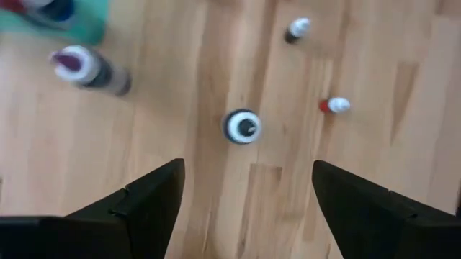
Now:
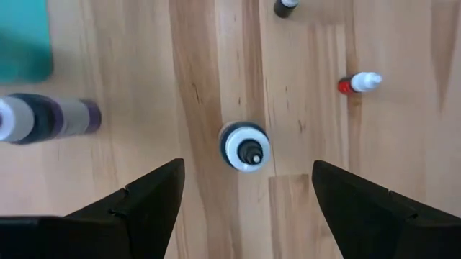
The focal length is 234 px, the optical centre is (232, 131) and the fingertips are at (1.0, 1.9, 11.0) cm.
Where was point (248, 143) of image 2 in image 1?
[247, 121]
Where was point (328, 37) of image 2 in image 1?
[320, 66]
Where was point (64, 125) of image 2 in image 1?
[111, 82]
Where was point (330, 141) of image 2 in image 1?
[305, 145]
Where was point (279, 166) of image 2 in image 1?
[261, 157]
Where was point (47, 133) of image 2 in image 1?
[101, 84]
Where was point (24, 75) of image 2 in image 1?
[88, 39]
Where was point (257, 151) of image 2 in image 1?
[253, 128]
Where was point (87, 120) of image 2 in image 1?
[123, 83]
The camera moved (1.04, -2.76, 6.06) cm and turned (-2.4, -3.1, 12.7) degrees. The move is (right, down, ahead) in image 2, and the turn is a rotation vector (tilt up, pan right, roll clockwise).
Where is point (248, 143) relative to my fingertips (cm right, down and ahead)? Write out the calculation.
Match in image 1: (247, 121)
Lens distortion: small
With the camera's turn undone = (247, 121) rotated by (2.4, 3.1, -12.7) degrees = (256, 107)
Parallax in y = 107 - 143 = -36 px
Pixels from centre = 107 - 131 = -24 px
Depth = (focal length * move down - pixels from centre * move ahead) / parallax = (234 * (-2.76) - (-24) * 6.06) / (-36) = (-645.84 - (-145.44)) / (-36) = -500.4 / (-36) = 13.9 cm
Right of the camera = (x - centre x) * depth / focal length = (248 - 232) * 13.9 / 234 = 1.0 cm
Down from the camera = (y - centre y) * depth / focal length = (143 - 131) * 13.9 / 234 = 0.7 cm
Offset = (right, down, depth) - fingertips = (1.0, 0.7, 13.9) - (1.0, 1.9, 11.0) = (0.0, -1.2, 2.9) cm
Between the fingers? no
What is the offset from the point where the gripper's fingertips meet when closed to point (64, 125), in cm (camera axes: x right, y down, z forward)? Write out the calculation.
Match in image 1: (111, 82)
Lens distortion: small
With the camera's turn undone = (111, 82) rotated by (2.4, 3.1, -12.7) degrees = (117, 99)
Parallax in x = 117 - 64 = 53 px
Pixels from centre = 117 - 232 = -115 px
Depth = (focal length * move right - pixels from centre * move ahead) / parallax = (234 * 1.04 - (-115) * 6.06) / 53 = (243.36 - (-696.9)) / 53 = 940.26 / 53 = 17.7 cm
Right of the camera ~ -12.9 cm
Down from the camera ~ -0.5 cm
Offset = (right, down, depth) - fingertips = (-12.9, -0.5, 17.7) - (1.0, 1.9, 11.0) = (-13.9, -2.4, 6.7) cm
Between the fingers? no
